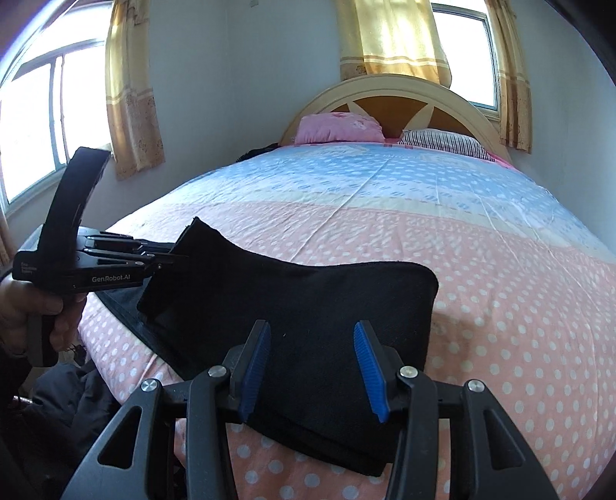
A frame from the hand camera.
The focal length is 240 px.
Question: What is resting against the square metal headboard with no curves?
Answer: The headboard actually has a rounded, arched top, and pillows are resting near it.

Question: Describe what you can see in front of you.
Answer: A bed with a polka-dot pink, white and blue cover has a black piece of fabric at its near edge, with a hand-held gripper on the left, your own blue-padded jaws in front, and pillows, windows and yellowish curtains behind.

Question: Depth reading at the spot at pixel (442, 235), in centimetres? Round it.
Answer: Its depth is about 31cm.

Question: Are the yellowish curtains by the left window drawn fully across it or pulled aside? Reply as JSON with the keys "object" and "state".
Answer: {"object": "left window curtains", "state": "pulled aside"}

